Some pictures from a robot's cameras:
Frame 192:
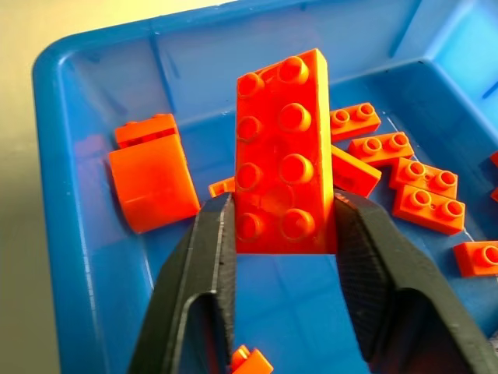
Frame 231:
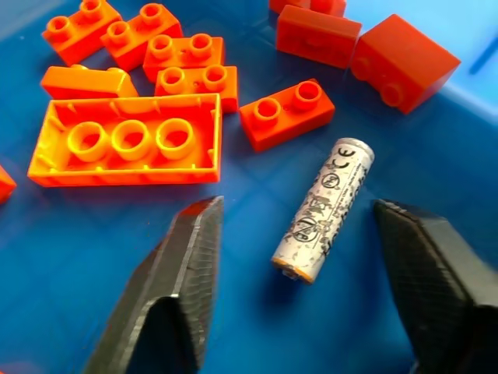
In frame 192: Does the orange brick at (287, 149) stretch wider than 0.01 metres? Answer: Yes.
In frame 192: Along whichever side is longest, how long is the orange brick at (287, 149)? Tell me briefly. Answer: Around 0.057 metres long.
